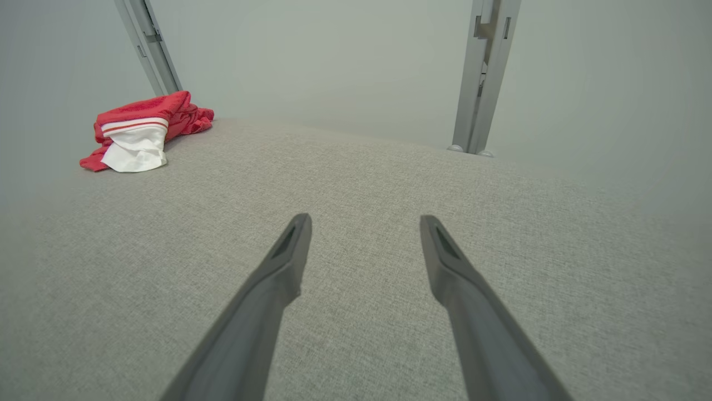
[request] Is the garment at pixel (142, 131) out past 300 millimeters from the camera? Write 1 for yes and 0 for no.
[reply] 1
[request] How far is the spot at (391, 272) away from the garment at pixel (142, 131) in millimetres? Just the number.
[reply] 420
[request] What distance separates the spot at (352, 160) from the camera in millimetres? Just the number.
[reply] 349
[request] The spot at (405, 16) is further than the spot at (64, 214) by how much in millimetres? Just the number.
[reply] 244
